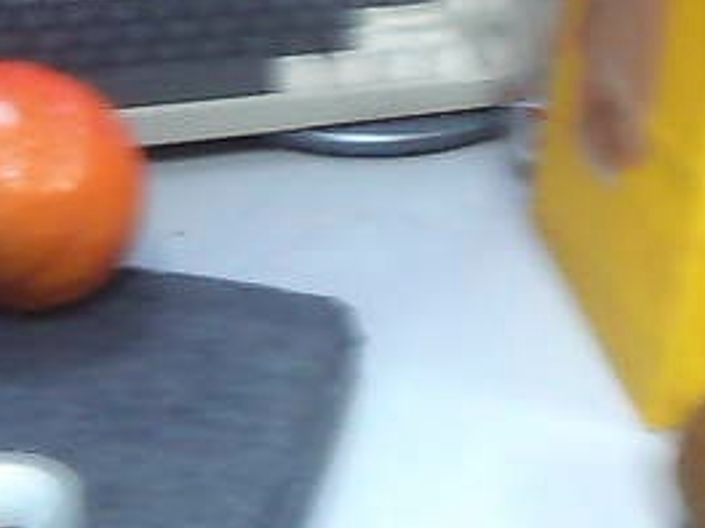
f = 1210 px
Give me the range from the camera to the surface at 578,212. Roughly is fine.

Approximately 0.45 m.

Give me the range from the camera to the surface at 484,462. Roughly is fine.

Approximately 0.38 m.

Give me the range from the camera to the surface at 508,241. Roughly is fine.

Approximately 0.50 m.

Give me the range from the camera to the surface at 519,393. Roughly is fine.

Approximately 0.41 m.

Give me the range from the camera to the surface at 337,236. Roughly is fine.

Approximately 0.50 m.

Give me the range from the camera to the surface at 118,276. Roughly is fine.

Approximately 0.42 m.

